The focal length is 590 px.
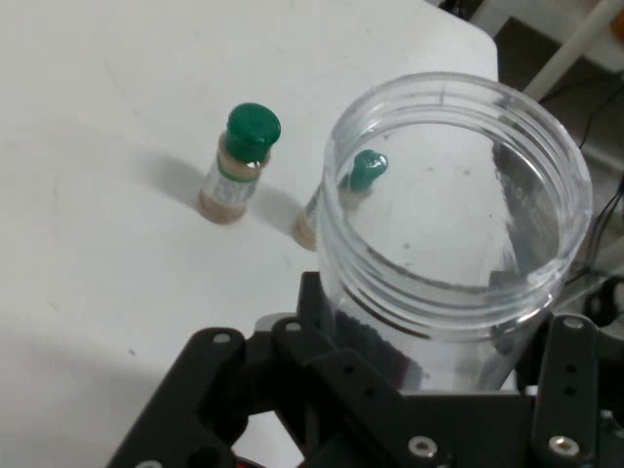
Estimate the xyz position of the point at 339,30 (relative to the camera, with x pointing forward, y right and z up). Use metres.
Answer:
(0.665, 0.030, 0.228)

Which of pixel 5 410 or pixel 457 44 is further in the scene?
pixel 457 44

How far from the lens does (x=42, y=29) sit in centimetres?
50.1

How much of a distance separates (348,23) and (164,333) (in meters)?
0.44

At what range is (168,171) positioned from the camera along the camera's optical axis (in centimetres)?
47.5

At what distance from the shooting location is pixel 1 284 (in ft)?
1.25

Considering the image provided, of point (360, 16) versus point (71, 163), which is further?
point (360, 16)

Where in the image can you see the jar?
(453, 224)

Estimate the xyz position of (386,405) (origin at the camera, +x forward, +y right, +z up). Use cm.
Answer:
(10.5, 1.3, -3.1)

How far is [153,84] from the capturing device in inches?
20.35

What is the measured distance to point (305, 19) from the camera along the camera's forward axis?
0.65 meters

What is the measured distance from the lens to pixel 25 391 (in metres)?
0.35

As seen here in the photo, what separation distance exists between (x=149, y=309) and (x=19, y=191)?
0.12 metres

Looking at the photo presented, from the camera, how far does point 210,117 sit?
0.52 meters

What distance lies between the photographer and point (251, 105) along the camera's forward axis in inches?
15.94

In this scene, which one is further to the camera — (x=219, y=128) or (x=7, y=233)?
(x=219, y=128)

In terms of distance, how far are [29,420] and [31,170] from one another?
0.591 ft

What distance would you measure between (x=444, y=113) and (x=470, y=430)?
3.87 inches
